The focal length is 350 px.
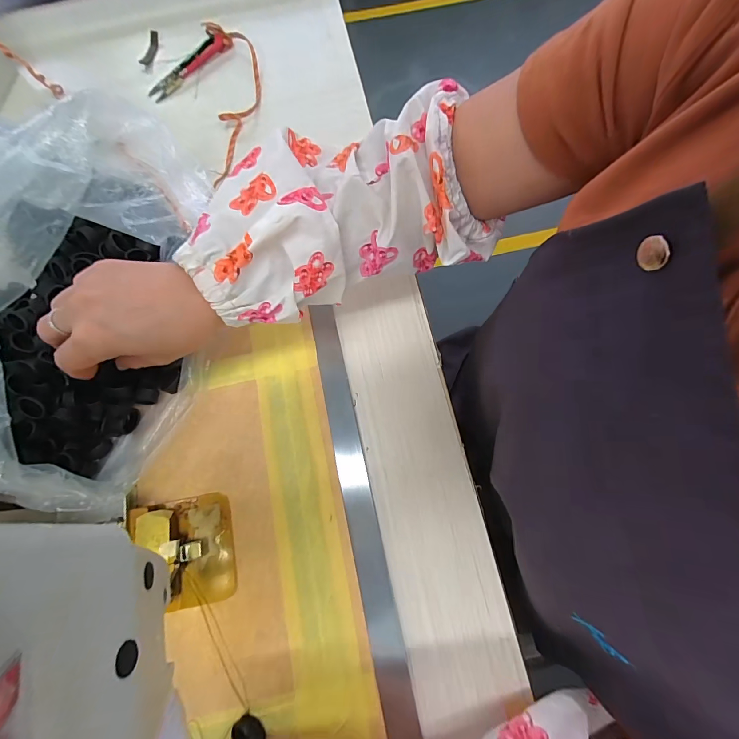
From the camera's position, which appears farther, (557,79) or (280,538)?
(280,538)

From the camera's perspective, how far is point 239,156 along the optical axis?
365 mm

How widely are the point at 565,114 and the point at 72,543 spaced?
27.4 centimetres

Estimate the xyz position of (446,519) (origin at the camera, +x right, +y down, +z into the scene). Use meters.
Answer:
(0.058, 0.115, 0.269)

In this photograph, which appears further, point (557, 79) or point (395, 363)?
point (395, 363)

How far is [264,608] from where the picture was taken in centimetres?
24.9

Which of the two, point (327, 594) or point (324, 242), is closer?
point (324, 242)

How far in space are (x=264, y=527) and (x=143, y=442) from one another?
11.5 cm

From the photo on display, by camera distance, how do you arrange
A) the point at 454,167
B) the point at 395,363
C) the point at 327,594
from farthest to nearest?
the point at 395,363
the point at 327,594
the point at 454,167

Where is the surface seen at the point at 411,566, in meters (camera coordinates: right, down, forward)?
(0.031, 0.146, 0.261)

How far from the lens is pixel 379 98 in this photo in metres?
1.508

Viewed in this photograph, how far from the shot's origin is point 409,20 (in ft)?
5.552

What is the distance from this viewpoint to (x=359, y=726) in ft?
0.740

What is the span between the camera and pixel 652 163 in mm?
146

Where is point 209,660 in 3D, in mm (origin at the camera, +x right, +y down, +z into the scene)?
(-110, 200, 241)

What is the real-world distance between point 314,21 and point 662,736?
2.135ft

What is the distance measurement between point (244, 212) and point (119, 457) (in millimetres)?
213

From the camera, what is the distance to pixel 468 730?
22.8 centimetres

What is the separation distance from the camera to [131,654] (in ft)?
0.416

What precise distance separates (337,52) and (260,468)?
1.480ft

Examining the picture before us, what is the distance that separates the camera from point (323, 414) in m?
0.288

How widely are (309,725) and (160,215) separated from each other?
15.24 inches

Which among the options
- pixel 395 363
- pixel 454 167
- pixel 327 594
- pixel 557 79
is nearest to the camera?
pixel 557 79
